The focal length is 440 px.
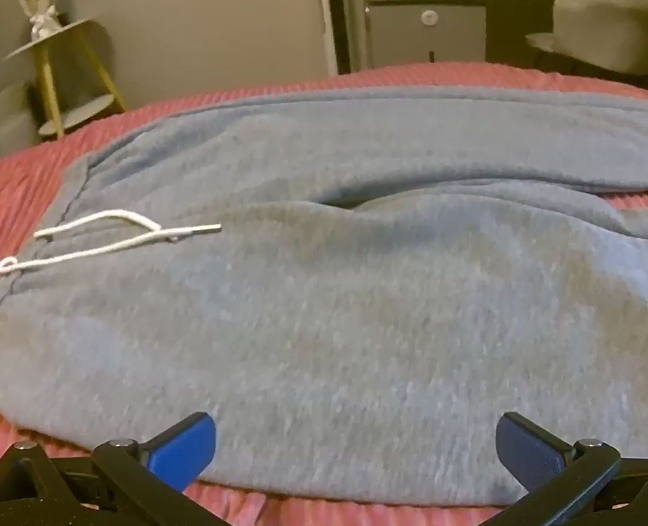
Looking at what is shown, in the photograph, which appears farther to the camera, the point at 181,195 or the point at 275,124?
the point at 275,124

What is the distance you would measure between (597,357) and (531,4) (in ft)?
5.032

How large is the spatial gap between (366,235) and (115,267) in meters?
0.181

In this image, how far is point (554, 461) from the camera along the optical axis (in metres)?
0.090

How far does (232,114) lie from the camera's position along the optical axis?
488mm

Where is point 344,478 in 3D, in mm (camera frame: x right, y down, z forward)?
(8, 93, 174)

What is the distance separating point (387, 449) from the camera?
182 millimetres

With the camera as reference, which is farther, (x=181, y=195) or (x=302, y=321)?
(x=181, y=195)

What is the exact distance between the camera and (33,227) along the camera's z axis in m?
0.408

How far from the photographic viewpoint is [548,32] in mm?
1280

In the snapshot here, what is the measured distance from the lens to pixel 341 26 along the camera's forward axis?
1483mm

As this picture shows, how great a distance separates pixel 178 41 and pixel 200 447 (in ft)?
6.538

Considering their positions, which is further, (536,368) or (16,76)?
(16,76)

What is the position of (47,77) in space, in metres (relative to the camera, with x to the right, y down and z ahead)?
(-1.104, -0.768, 1.391)

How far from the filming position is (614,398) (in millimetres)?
180

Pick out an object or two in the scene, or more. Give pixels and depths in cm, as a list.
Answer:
- pants [352, 297]: 26.1 cm
- white drawstring [131, 241]: 31.8 cm

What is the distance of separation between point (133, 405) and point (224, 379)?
5.3 centimetres

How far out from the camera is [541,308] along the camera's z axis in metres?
0.235
